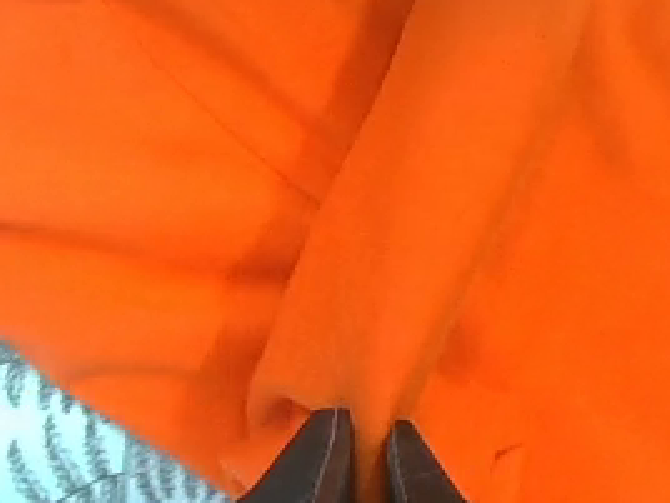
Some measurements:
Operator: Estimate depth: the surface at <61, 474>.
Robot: The surface at <61, 474> sits about 18.9 cm away.
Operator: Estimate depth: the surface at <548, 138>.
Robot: The surface at <548, 138> sits about 20.3 cm away.
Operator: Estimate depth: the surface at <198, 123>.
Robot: The surface at <198, 123> sits about 18.9 cm away.
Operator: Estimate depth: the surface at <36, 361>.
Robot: The surface at <36, 361> sits about 18.4 cm away.
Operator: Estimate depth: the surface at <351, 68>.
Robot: The surface at <351, 68> sits about 19.7 cm away.
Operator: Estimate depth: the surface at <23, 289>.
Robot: The surface at <23, 289> sits about 18.0 cm away.
